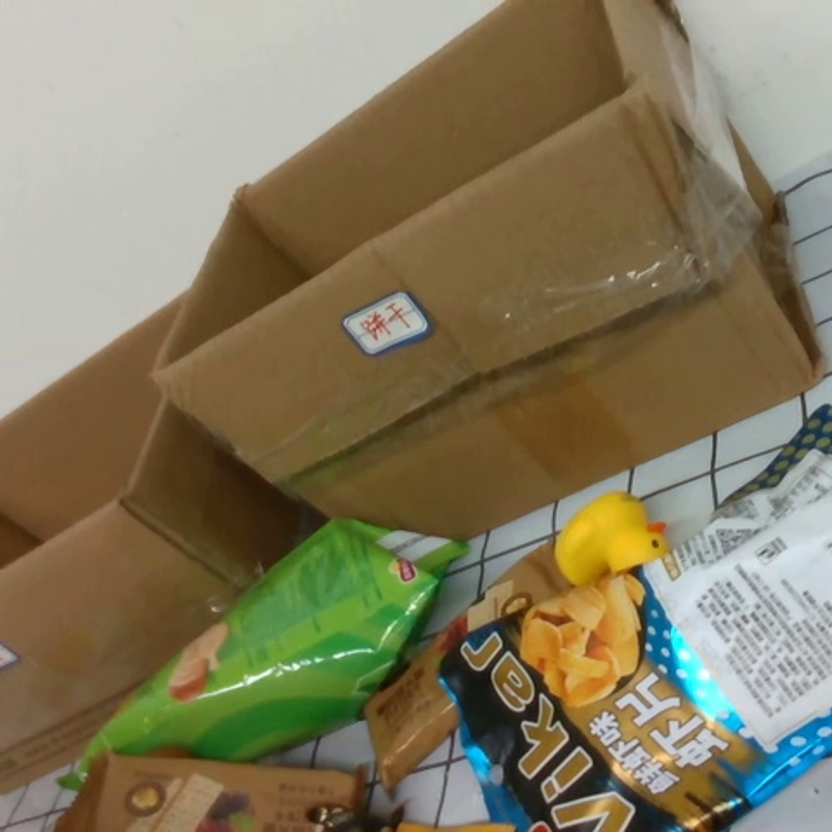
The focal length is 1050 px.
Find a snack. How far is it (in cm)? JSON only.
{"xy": [775, 623], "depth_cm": 38.5}
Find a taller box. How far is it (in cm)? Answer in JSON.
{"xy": [522, 285], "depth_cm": 46.1}
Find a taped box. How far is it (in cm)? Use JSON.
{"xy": [136, 527], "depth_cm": 54.8}
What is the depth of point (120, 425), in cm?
77.2
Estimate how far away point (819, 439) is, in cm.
43.2
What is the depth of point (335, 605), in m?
0.52
